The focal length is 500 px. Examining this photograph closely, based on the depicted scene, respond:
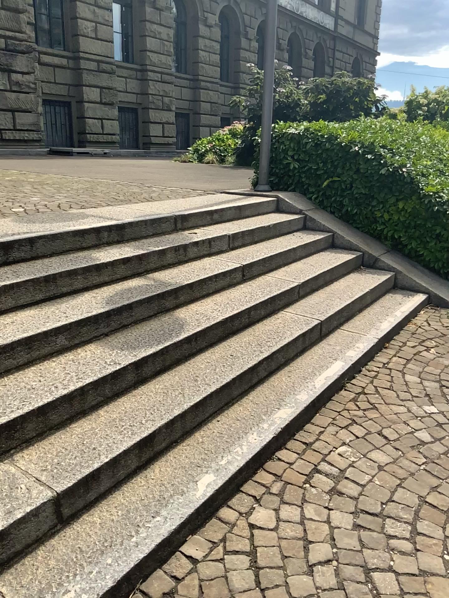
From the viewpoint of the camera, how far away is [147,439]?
2.01m

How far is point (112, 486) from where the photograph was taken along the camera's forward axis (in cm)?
189

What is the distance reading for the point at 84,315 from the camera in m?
2.52

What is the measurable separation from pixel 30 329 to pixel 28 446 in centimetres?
58

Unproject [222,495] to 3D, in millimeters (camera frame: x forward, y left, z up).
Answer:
(1957, 6, -799)

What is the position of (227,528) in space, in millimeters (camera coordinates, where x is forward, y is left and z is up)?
(1877, -12, -890)

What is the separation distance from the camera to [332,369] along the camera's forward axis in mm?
3014

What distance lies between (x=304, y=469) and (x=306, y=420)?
375 mm

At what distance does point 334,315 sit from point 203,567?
210 cm

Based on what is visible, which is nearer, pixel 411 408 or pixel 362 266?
pixel 411 408

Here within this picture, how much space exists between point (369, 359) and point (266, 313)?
754mm

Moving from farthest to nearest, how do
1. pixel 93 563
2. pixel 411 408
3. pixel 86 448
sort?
pixel 411 408 → pixel 86 448 → pixel 93 563

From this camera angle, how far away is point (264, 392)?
268 cm

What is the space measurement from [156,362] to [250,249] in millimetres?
1752

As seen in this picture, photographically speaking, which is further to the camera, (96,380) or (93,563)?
(96,380)

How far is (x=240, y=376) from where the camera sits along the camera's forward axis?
258 centimetres

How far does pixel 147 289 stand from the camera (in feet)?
9.68

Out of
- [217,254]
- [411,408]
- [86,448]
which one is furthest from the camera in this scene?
[217,254]

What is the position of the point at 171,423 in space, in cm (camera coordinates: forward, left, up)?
(212, 23, -56)

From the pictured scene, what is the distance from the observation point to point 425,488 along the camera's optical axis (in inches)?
85.8

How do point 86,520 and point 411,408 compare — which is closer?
point 86,520

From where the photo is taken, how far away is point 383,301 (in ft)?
13.4

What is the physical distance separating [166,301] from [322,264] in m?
1.64
